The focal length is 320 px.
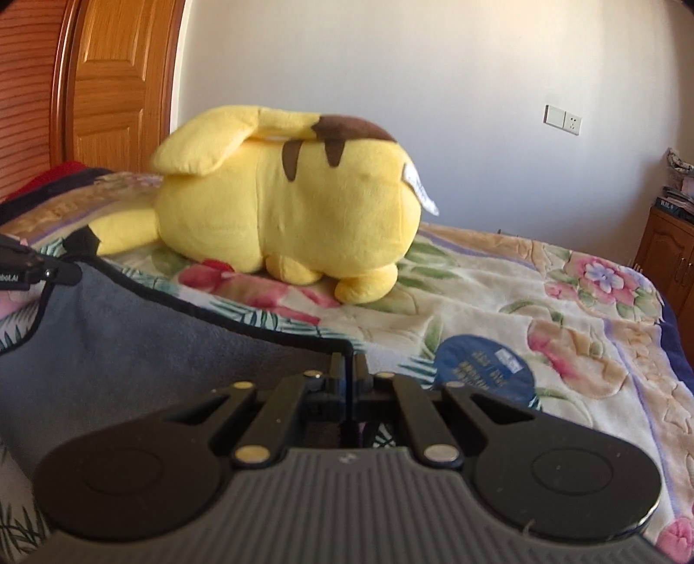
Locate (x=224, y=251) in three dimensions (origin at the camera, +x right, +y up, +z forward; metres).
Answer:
(-0.157, 0.042, 0.385)

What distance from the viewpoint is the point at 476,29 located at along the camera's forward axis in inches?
36.20

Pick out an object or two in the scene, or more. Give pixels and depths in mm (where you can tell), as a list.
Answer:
- towel [130, 347]
- wooden door [117, 87]: 983 mm
- round blue lid [482, 369]: 178 mm

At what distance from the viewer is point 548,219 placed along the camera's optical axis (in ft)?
3.87

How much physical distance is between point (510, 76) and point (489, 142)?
1.029 feet

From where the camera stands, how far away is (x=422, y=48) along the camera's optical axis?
3.363 ft

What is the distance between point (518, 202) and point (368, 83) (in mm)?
808

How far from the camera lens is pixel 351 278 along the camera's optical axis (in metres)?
0.39

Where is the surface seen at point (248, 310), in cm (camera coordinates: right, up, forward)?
(-9.8, -2.5, 30.4)

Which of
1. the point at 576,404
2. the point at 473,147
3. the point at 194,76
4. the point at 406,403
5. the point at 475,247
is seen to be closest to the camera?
the point at 406,403

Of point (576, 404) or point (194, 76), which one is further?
point (194, 76)

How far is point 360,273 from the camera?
0.39 metres

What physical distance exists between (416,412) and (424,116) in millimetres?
1340

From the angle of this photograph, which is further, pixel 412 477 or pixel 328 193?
pixel 328 193

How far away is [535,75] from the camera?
93.5cm

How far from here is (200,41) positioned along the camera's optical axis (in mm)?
1204

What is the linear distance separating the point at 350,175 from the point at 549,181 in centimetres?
118.2

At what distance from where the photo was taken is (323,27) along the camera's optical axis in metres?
1.07
